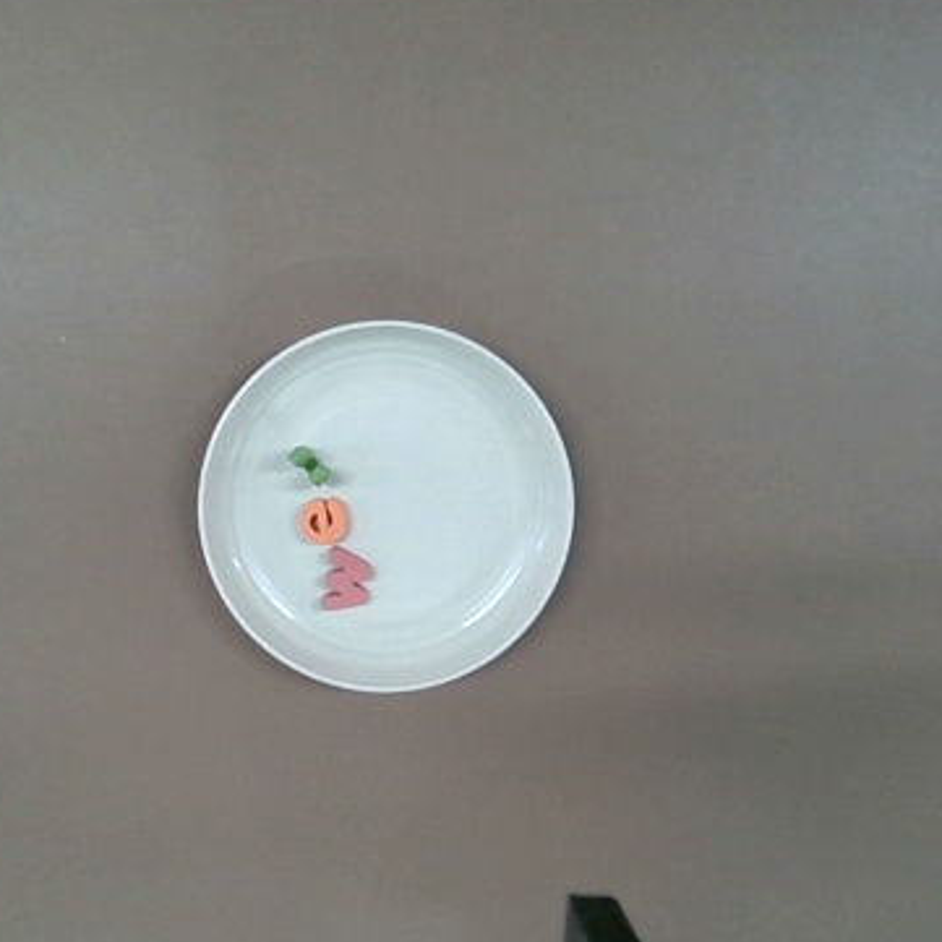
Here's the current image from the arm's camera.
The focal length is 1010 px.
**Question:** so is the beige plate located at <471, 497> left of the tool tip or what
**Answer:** No.

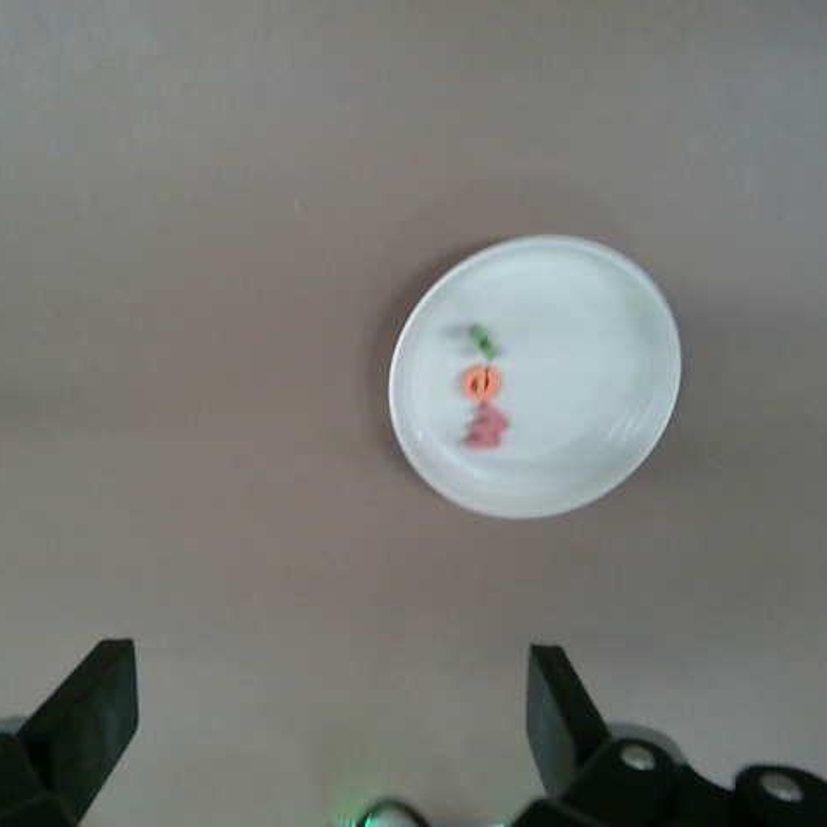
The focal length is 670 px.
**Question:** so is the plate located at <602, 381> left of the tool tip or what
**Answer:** No.

